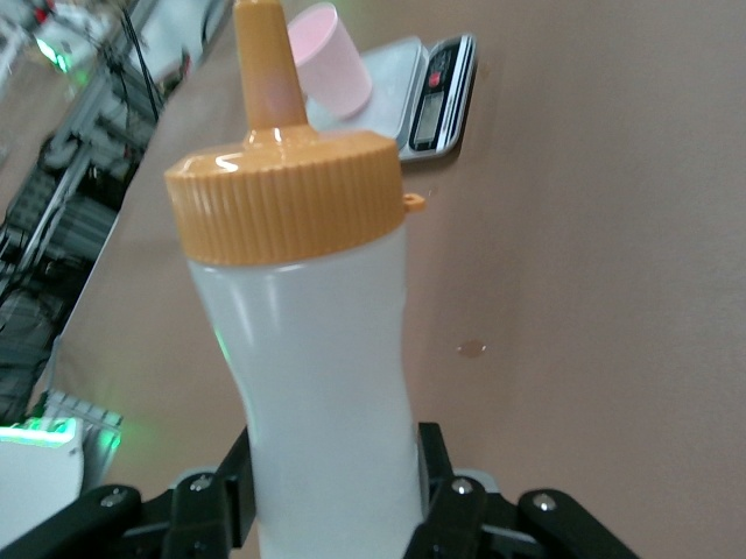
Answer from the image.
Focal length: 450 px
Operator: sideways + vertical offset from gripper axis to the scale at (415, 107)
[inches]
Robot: right: 2.1 in / up: 7.9 in
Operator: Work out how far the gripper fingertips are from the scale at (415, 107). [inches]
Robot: about 14.8 in
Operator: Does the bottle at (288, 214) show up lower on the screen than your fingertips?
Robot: no
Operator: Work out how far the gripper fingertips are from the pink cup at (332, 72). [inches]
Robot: about 14.6 in
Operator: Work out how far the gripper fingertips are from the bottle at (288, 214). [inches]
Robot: about 4.2 in
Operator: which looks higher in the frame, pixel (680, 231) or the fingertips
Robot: pixel (680, 231)
